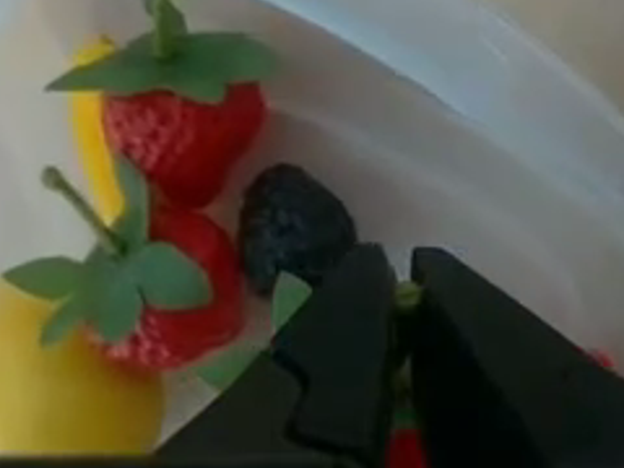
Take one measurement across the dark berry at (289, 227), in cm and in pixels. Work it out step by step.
Physical size ≈ 2.1 cm
Edges: (246, 271), (326, 190)
Size in pixels = sqrt((326 - 246)^2 + (271 - 190)^2) = 114 px
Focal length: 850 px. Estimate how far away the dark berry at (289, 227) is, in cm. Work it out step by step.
Distance from the camera = focal length * physical size / size in pixels = 850 * 2.1 / 114 = 15.7 cm
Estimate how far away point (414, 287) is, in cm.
9.3
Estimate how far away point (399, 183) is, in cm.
16.5
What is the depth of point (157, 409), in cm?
16.9
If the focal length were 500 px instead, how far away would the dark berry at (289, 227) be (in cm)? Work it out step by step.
Distance from the camera = focal length * physical size / size in pixels = 500 * 2.1 / 114 = 9.2 cm
